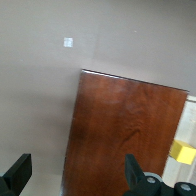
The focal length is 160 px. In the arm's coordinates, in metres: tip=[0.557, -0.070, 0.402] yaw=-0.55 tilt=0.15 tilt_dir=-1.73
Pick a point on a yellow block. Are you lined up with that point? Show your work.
Yellow block: at (183, 152)
Spot straight below the gripper: (79, 107)
Gap right in the picture ≈ 0.293 m
Gap up in the picture ≈ -0.155 m
Picture right, in the arm's axes = (cos(yaw), sin(yaw)) = (cos(-0.55), sin(-0.55)) = (0.853, -0.523)
Picture up, in the arm's axes = (-sin(yaw), cos(yaw)) = (0.523, 0.853)
Move = gap right × picture right + gap up × picture up = 0.293 × (0.853, -0.523) + (-0.155) × (0.523, 0.853) = (0.169, -0.285) m
Target = tip + move = (0.557, -0.070) + (0.169, -0.285) = (0.726, -0.355) m
Length of the move = √(0.169² + (-0.285)²) = 0.331 m
Lined up (within 0.02 m)? 0.331 ≥ 0.02, so no
